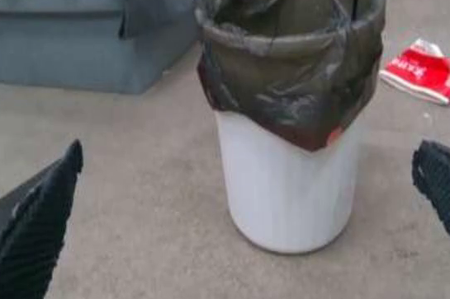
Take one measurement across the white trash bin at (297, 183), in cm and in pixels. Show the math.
Physical span: about 19.3 cm
Opposite edges: (225, 181), (354, 186)
Span in pixels = sqrt((354 - 225)^2 + (186 - 181)^2) = 129 px
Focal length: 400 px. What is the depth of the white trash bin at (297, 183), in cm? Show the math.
Depth = focal length * physical span / span in pixels = 400 * 19.3 / 129 = 59.8 cm
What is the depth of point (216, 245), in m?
0.649
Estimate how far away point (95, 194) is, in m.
0.797
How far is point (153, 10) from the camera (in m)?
1.047
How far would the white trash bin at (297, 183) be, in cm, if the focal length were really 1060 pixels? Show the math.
Depth = focal length * physical span / span in pixels = 1060 * 19.3 / 129 = 158.6 cm
